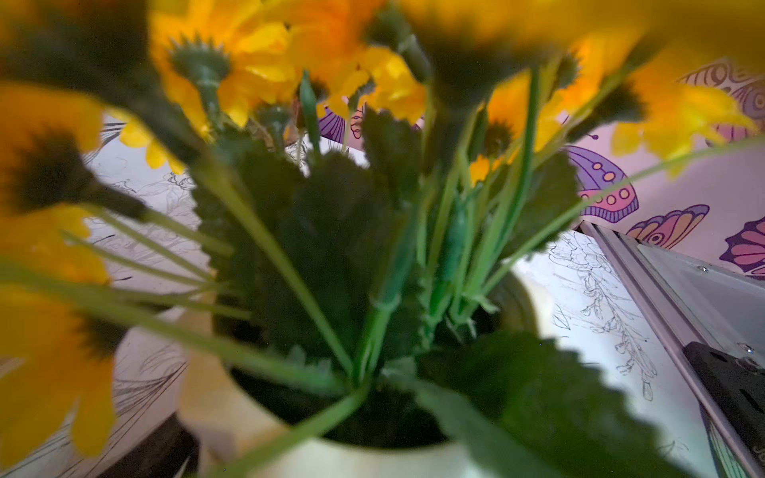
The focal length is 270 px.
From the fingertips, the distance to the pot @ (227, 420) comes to 5cm.
